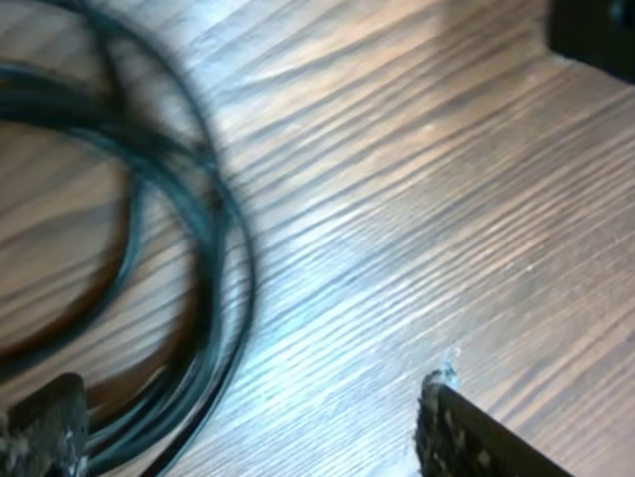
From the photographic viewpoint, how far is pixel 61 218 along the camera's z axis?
138mm

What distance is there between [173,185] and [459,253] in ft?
0.35

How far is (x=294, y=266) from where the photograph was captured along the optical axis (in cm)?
17.1

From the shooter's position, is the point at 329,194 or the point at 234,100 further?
the point at 329,194

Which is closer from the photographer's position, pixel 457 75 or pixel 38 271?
pixel 38 271

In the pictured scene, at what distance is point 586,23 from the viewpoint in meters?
0.12

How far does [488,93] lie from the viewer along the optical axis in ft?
0.58

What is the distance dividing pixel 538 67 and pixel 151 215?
13.7cm

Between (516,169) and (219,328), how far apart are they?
119 mm

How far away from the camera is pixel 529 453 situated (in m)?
0.07

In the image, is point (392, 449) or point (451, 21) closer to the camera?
point (451, 21)

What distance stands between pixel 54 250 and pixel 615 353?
24.0 centimetres

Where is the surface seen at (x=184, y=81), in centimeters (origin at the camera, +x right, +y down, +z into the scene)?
(-3.7, -4.3, 13.8)

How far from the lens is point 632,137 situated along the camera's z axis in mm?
207

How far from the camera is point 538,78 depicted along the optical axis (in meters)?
0.18

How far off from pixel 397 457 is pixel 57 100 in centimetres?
18.7

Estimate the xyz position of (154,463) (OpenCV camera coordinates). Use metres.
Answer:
(-0.057, 0.079, 0.178)

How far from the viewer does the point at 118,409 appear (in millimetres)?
165

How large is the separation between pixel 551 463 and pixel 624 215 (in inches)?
7.15

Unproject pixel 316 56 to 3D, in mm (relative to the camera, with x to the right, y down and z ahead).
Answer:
(0, -53, 150)

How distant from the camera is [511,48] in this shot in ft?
0.57

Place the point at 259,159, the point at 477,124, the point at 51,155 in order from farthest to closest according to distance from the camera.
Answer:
the point at 477,124 → the point at 259,159 → the point at 51,155

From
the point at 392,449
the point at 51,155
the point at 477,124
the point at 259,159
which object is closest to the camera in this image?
the point at 51,155
